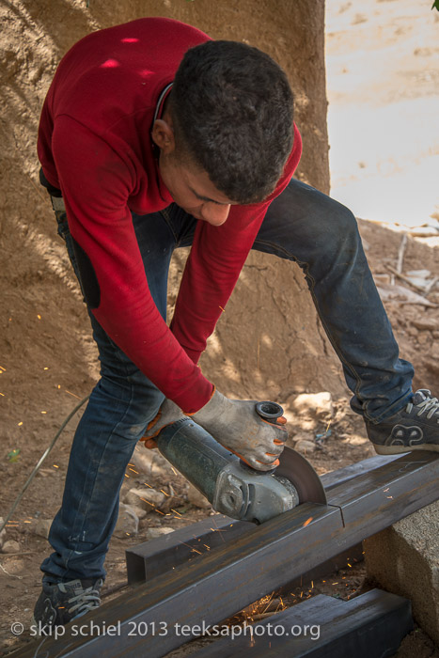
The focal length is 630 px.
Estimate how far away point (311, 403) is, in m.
3.895
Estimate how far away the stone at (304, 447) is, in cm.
361.5
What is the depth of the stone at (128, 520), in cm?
288.7
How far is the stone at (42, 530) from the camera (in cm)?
277.3
